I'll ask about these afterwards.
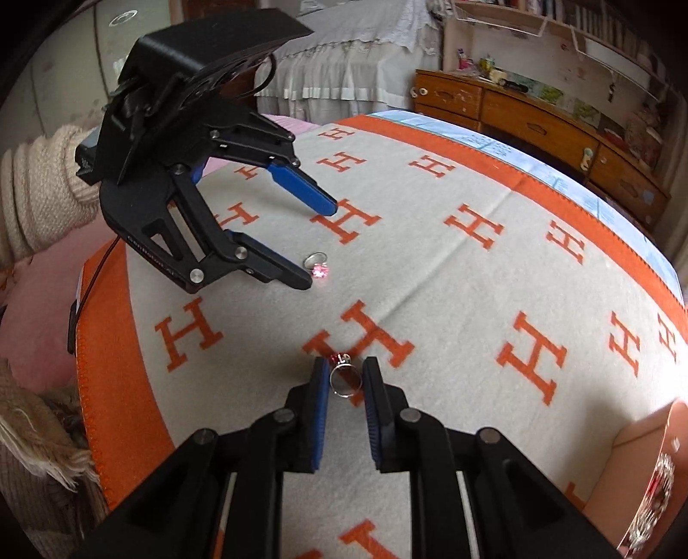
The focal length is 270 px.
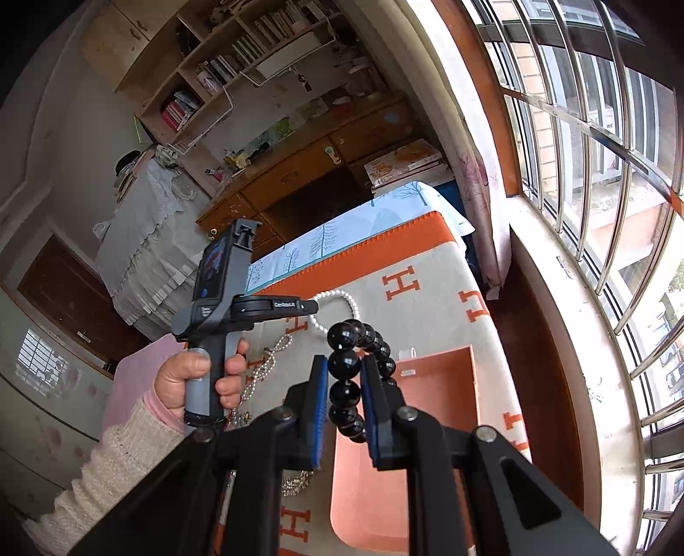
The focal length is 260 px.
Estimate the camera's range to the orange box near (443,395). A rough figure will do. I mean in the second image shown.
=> The camera is 23 cm from the orange box near (443,395).
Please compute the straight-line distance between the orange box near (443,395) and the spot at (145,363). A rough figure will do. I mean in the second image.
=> Approximately 143 cm.
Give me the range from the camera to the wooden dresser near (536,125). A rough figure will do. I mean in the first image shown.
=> I'd estimate 61 cm.
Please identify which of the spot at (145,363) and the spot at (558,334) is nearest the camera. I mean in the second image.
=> The spot at (558,334), it seems.
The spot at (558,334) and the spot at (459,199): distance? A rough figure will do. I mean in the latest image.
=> Just about 51 cm.
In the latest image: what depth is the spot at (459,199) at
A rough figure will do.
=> Estimated at 74 cm.
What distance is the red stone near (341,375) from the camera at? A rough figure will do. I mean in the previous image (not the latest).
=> Estimated at 13 cm.
